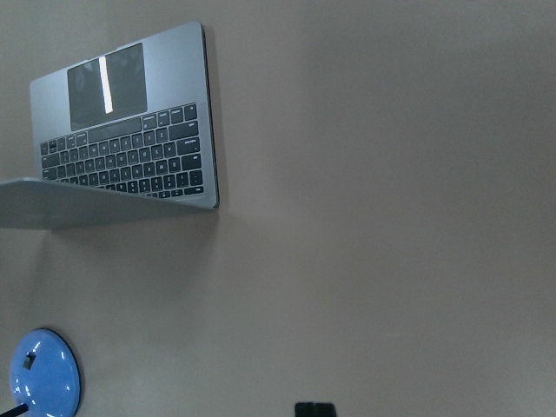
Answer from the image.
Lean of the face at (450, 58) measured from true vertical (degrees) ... 90°
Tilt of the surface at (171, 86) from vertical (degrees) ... 89°
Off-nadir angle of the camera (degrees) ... 26°
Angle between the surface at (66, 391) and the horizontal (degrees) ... 9°
